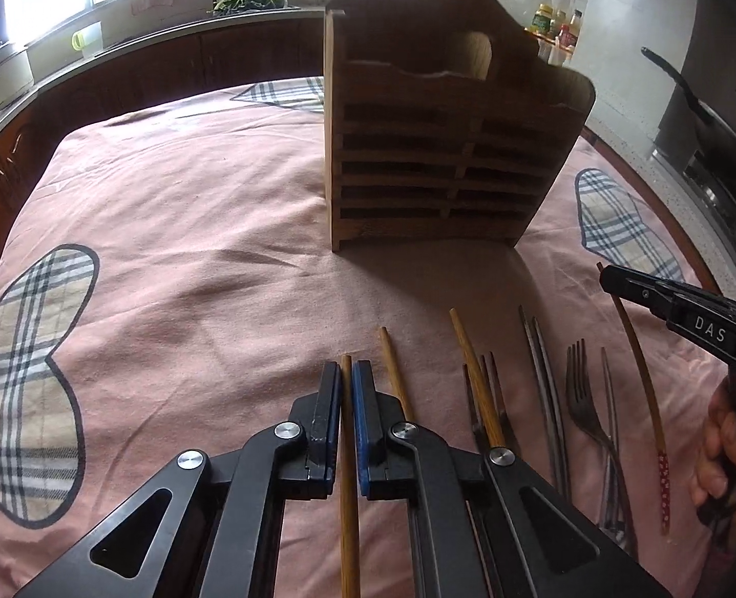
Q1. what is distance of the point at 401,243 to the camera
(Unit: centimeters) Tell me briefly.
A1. In camera coordinates, the point at 401,243 has a depth of 20.3 centimeters.

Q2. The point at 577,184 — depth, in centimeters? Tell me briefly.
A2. The distance from the camera to the point at 577,184 is 29.5 centimeters.

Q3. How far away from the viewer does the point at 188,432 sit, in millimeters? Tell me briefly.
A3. The distance between the lens and the point at 188,432 is 119 millimeters.

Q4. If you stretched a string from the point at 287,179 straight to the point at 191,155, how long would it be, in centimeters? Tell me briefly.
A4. Straight-line distance, the point at 287,179 to the point at 191,155: 10.9 centimeters.

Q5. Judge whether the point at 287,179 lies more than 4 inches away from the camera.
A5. yes

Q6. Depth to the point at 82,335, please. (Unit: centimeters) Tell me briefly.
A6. The camera sees the point at 82,335 at a depth of 13.0 centimeters.

